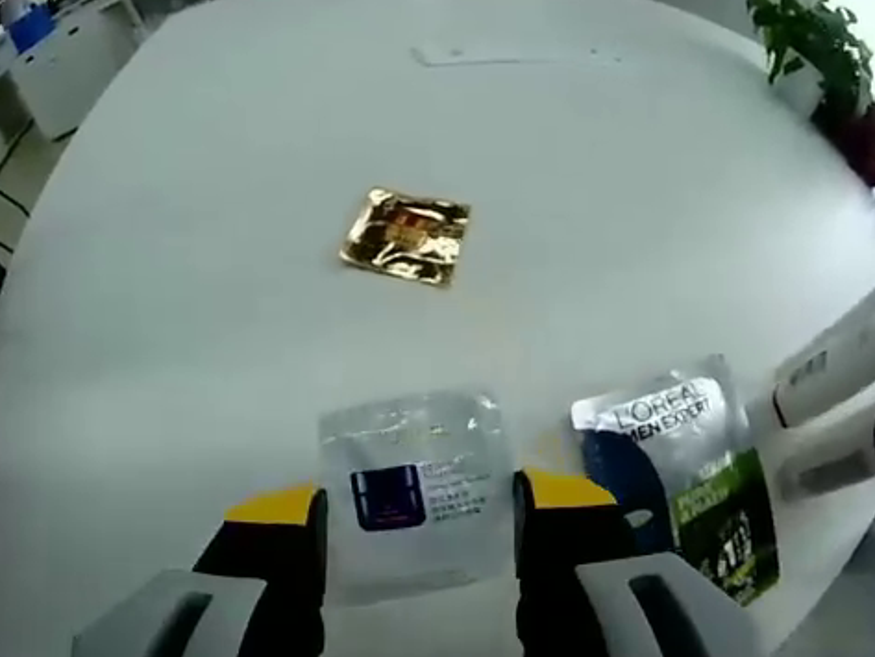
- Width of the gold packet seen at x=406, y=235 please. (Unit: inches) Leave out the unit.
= 2.6
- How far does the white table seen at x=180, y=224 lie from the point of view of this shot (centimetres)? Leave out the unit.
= 23.9
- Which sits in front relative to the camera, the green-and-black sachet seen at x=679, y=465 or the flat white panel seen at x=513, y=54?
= green-and-black sachet
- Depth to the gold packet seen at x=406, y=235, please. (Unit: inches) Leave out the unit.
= 8.9
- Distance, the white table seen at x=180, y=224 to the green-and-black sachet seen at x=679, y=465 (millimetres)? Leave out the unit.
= 339
